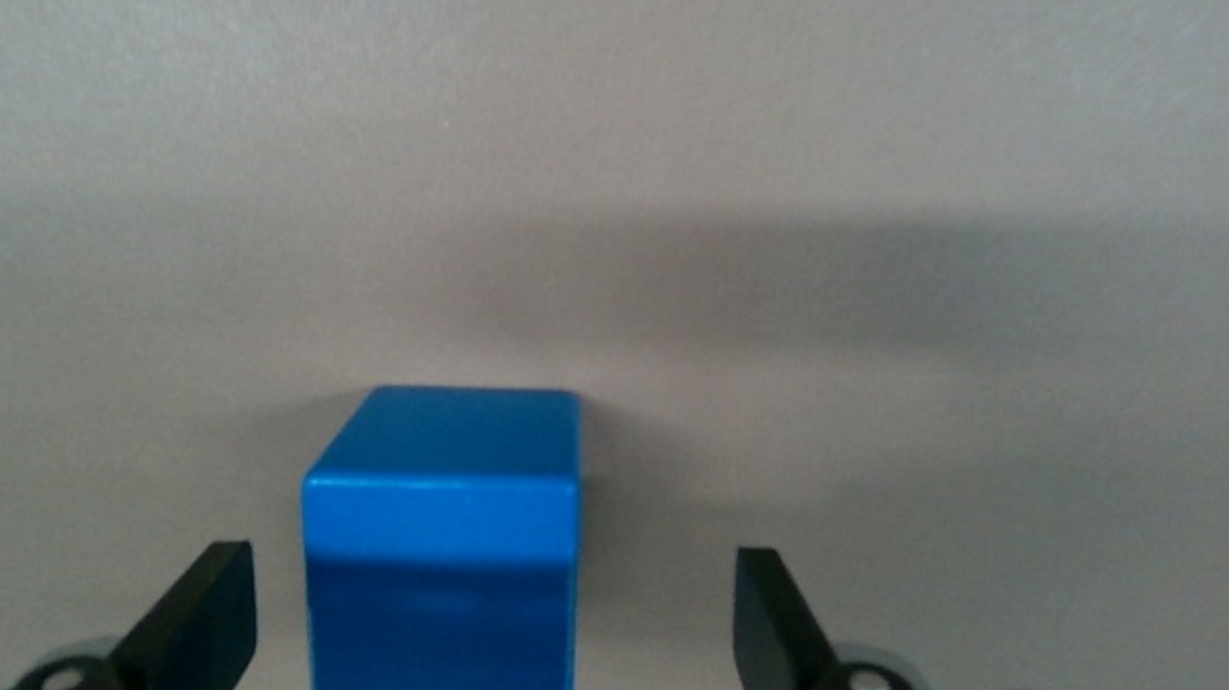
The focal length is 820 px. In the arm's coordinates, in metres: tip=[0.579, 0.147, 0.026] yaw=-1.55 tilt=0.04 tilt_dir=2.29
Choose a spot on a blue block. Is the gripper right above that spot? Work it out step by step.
Blue block: pixel (441, 500)
Going straight down, the gripper lands at: (503, 568)
Gap right in the image ≈ -0.009 m
Gap up in the image ≈ 0.023 m
Image right, in the arm's axes = (cos(yaw), sin(yaw)) = (cos(-1.55), sin(-1.55)) = (0.021, -1.000)
Image up, in the arm's axes = (-sin(yaw), cos(yaw)) = (1.000, 0.021)
Move = gap right × image right + gap up × image up = -0.009 × (0.021, -1.000) + 0.023 × (1.000, 0.021) = (0.023, 0.009) m
Target = tip + move = (0.579, 0.147) + (0.023, 0.009) = (0.602, 0.156) m
Distance to move = √(0.023² + 0.009²) = 0.025 m
Lined up (within 0.02 m)? 0.025 ≥ 0.02, so no
